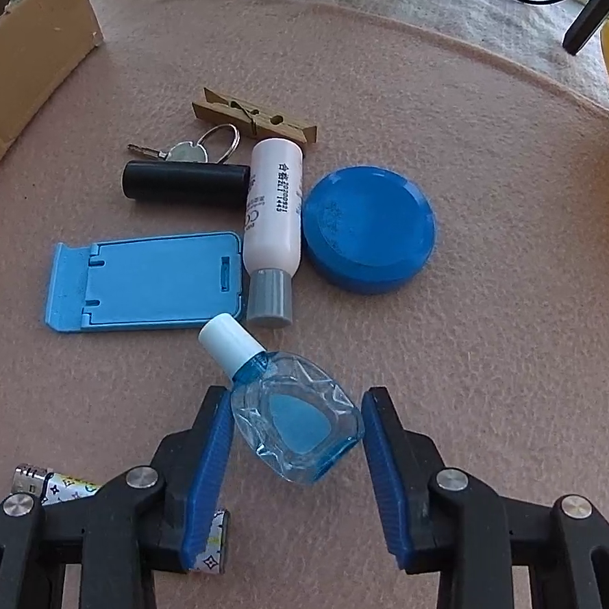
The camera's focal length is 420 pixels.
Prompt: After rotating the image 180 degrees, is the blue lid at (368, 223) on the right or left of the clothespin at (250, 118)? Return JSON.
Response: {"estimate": "left"}

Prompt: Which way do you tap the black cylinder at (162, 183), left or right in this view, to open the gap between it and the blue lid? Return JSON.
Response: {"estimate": "left"}

